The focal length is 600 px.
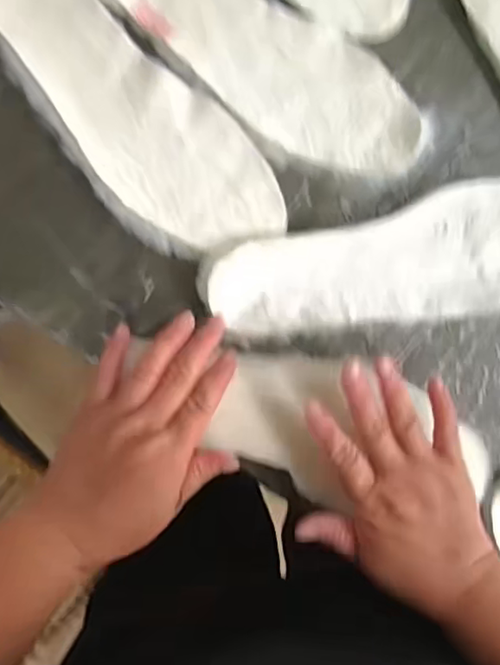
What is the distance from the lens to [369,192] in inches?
16.85

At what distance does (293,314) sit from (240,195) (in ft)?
0.302

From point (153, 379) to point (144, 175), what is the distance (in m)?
0.138

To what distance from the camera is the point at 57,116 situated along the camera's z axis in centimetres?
40.2

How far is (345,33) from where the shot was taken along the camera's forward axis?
40.1cm

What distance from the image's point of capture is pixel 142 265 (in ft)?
1.451

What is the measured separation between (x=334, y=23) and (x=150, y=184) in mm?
171

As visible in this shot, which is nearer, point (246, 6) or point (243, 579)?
point (246, 6)

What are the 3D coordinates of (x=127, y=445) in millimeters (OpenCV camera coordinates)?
(-75, 69, 393)

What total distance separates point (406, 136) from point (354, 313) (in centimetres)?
13.2

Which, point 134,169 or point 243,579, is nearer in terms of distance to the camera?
point 134,169

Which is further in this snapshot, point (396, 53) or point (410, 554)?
point (396, 53)

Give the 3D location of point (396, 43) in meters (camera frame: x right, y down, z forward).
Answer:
(0.108, -0.213, 0.416)

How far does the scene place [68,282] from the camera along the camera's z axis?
43.9 centimetres

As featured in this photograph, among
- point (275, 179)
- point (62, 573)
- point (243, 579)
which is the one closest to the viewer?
point (62, 573)

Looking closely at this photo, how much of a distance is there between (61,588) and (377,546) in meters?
0.190

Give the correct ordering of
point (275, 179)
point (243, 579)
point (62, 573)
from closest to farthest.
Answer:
point (62, 573), point (275, 179), point (243, 579)

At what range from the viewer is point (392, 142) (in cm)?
40.9

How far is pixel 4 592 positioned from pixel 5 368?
38.30 inches

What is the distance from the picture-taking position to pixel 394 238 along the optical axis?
16.83 inches

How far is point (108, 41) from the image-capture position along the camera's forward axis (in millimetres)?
405

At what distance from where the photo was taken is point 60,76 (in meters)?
0.403

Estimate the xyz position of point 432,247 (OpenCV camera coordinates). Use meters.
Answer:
(0.135, -0.063, 0.428)
